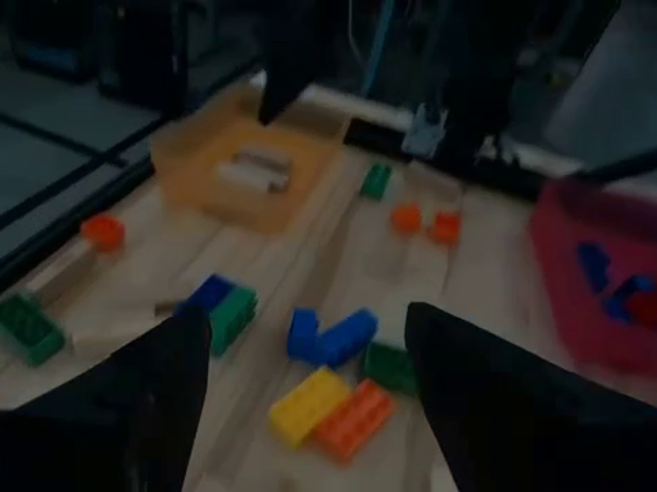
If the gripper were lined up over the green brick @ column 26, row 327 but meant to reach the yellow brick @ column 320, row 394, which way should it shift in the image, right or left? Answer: right
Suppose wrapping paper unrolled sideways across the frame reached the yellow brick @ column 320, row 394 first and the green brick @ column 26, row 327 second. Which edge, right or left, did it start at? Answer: right
